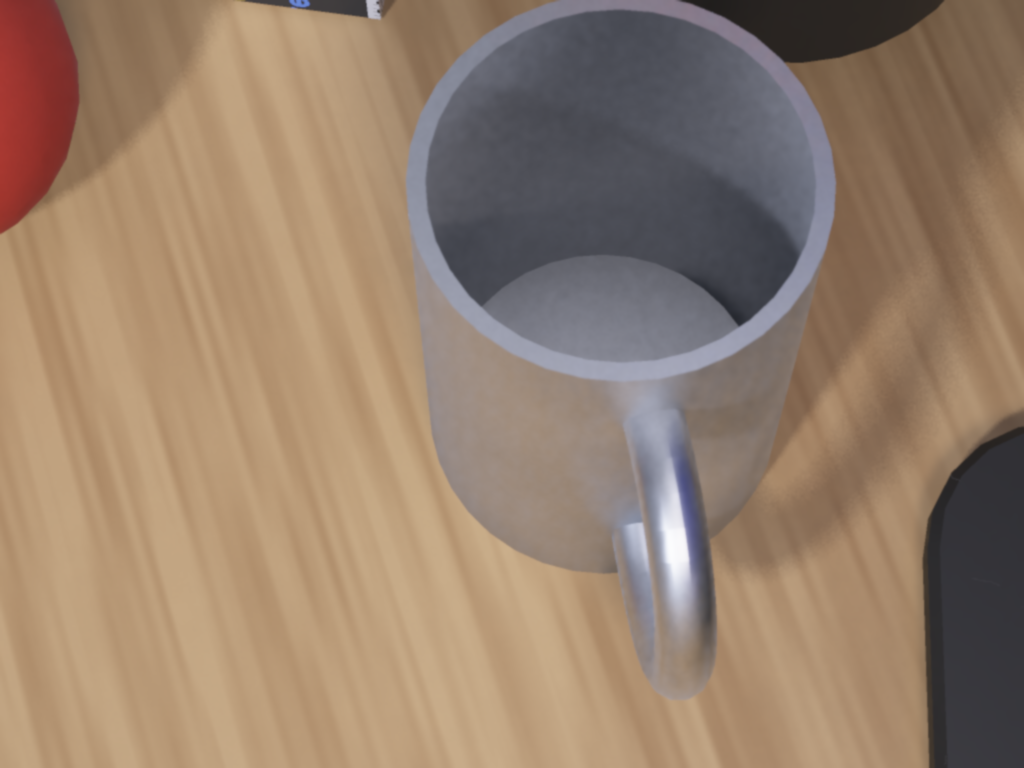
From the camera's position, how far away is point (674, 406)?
383 millimetres

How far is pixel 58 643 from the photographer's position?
1.503ft

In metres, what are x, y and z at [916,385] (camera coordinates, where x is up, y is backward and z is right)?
(0.000, -0.475, 0.077)

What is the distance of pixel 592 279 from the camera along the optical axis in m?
0.479

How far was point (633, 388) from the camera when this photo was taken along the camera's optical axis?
14.70 inches

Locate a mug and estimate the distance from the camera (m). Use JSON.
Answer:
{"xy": [621, 253], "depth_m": 0.480}

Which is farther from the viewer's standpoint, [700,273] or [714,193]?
[700,273]

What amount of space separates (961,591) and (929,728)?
25 millimetres

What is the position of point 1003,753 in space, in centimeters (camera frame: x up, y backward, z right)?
(-6.5, -44.0, 8.6)

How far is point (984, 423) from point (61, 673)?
178 millimetres

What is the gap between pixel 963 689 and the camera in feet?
1.456

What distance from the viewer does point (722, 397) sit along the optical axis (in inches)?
15.28

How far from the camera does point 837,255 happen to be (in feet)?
1.591

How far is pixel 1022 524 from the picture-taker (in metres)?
0.455

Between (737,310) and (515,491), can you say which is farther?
(737,310)

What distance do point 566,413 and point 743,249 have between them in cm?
7.5

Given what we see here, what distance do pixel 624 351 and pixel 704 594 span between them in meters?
0.102
